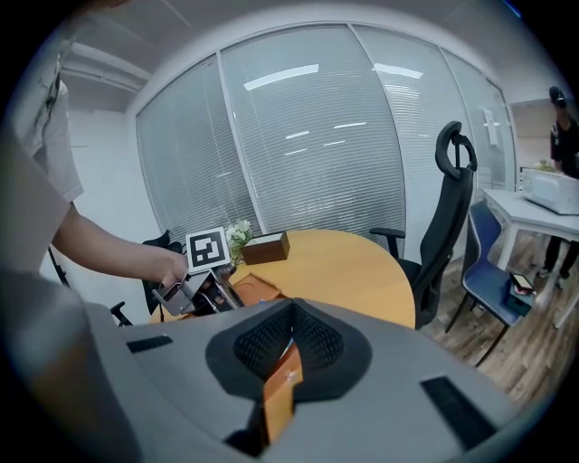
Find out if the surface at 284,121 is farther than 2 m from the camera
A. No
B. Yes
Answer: A.
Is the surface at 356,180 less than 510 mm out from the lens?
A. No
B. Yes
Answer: A.
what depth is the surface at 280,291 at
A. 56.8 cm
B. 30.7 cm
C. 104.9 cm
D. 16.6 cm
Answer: B.
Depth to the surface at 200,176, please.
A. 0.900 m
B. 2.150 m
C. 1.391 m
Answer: A.
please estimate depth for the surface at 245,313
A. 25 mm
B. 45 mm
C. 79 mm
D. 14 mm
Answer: C.
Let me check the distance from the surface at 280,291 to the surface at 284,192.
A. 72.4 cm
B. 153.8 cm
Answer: A.
